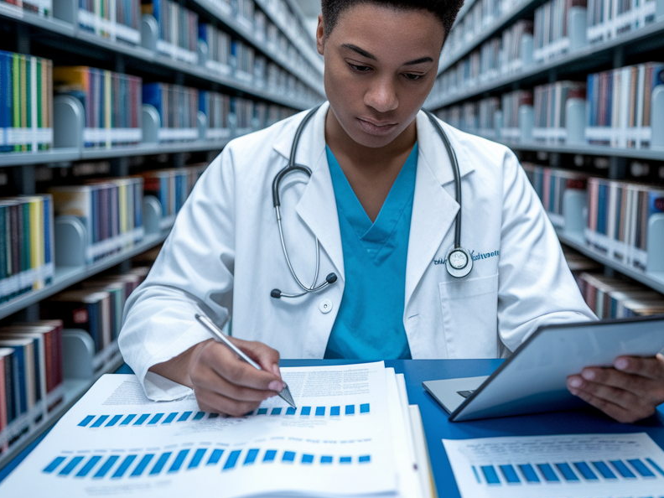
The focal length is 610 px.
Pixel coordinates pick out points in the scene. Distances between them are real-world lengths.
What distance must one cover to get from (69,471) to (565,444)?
52 cm

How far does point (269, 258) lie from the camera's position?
1.22 metres

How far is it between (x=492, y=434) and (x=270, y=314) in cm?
59

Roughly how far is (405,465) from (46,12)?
1.93m

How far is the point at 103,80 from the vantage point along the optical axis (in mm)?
2384

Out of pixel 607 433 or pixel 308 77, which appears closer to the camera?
pixel 607 433

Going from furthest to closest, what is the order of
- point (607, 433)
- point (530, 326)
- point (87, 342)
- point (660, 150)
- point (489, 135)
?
point (489, 135) → point (87, 342) → point (660, 150) → point (530, 326) → point (607, 433)

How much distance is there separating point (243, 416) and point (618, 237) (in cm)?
192

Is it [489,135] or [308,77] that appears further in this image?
[308,77]

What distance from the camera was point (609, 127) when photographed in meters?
2.30

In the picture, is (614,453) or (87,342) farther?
(87,342)

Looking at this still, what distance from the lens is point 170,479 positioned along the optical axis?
56 cm

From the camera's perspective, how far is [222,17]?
3.83 meters

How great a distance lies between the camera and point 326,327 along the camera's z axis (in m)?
1.13

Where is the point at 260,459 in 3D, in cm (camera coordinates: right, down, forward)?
(-7, 20, 58)

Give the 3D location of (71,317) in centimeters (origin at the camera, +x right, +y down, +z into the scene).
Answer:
(-97, 25, 235)

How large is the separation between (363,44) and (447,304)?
0.51 meters

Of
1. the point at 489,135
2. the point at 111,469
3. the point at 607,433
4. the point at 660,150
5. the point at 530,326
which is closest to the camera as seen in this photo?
the point at 111,469

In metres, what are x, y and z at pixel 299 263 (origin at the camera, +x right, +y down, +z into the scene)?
(-0.06, 0.03, 1.19)

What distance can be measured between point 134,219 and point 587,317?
2.16 m

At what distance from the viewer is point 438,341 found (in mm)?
1179

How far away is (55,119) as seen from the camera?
7.12 ft

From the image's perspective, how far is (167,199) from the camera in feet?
10.5
